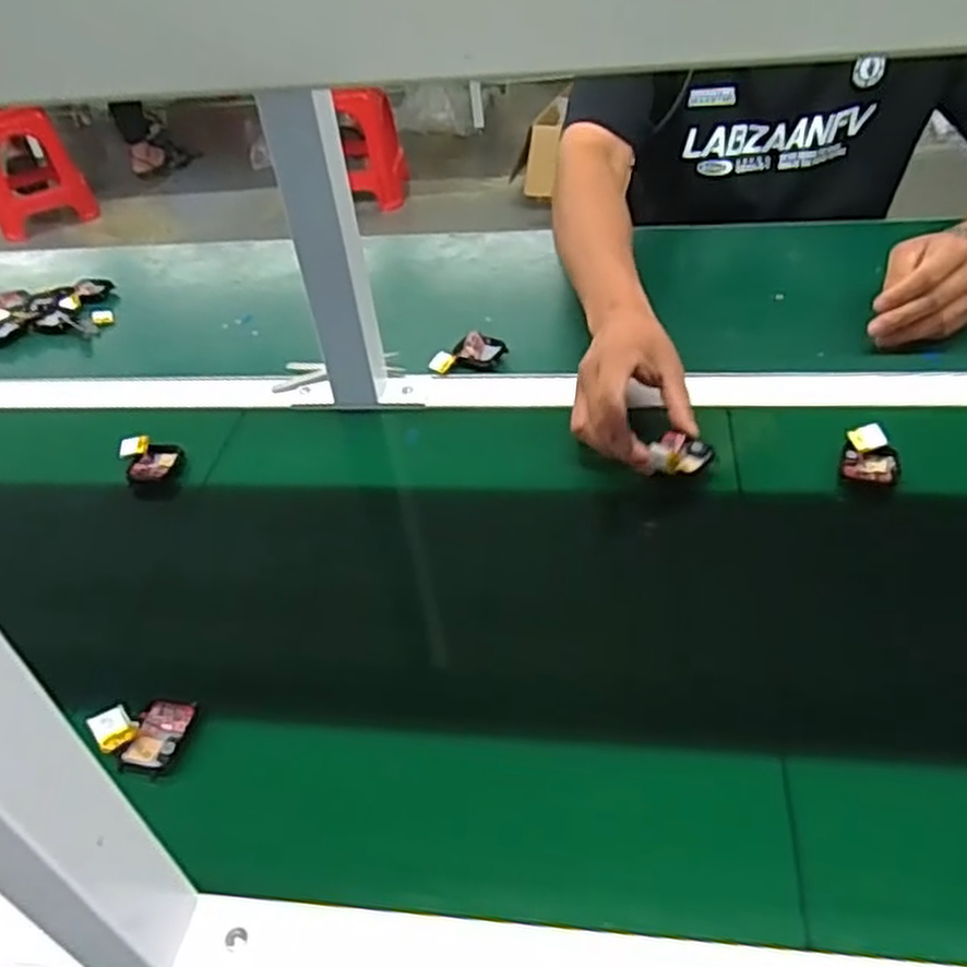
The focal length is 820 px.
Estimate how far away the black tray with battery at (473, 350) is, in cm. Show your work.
Edge pixels: (432, 357), (507, 352)
True size ≈ 6.8 cm
Size in the image = √((507 − 432)² + (357 − 352)²) = 75 px
Distance from the camera = focal length × true size ÷ size in the image = 820 × 6.8 ÷ 75 = 74.3 cm
